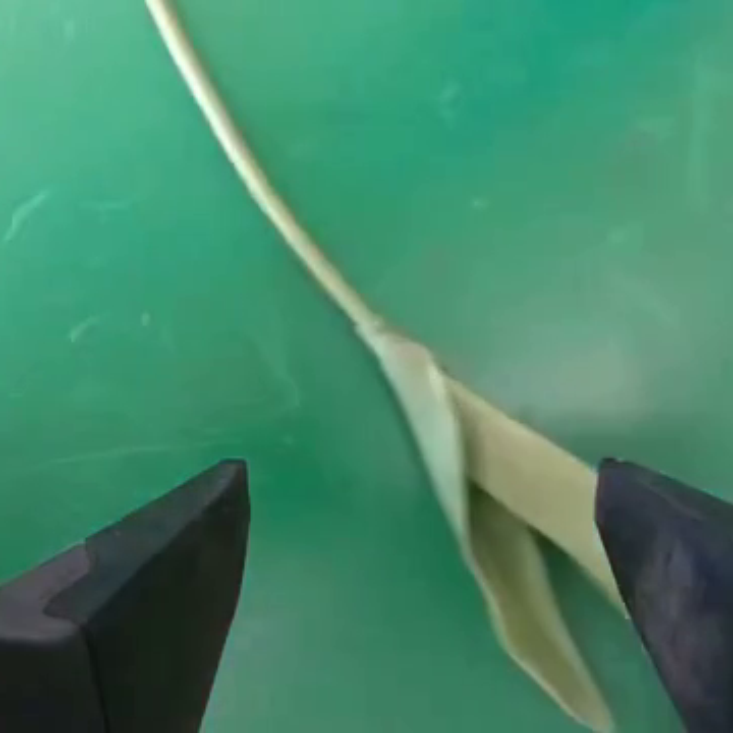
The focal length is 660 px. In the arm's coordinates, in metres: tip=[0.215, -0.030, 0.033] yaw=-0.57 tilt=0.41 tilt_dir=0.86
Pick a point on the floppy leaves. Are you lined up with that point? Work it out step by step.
Floppy leaves: at (510, 532)
Going straight down, the gripper lands at: (405, 467)
Offset right in the image ≈ 0.024 m
Offset up in the image ≈ -0.015 m
Image right, in the arm's axes = (cos(yaw), sin(yaw)) = (cos(-0.57), sin(-0.57)) = (0.842, -0.540)
Image up, in the arm's axes = (-sin(yaw), cos(yaw)) = (0.540, 0.842)
Move = offset right × image right + offset up × image up = 0.024 × (0.842, -0.540) + (-0.015) × (0.540, 0.842) = (0.012, -0.026) m
Target = tip + move = (0.215, -0.030) + (0.012, -0.026) = (0.227, -0.056) m
Distance to move = √(0.012² + (-0.026)²) = 0.029 m
Lined up (within 0.02 m)? 0.029 ≥ 0.02, so no
